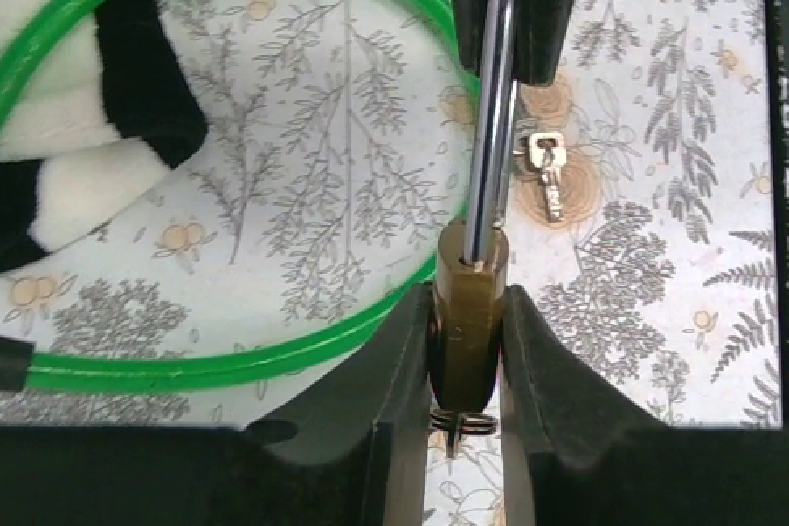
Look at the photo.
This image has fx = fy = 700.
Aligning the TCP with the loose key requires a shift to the right.
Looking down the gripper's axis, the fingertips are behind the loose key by 13 cm.
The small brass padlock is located 3 cm from the end effector's fingertips.
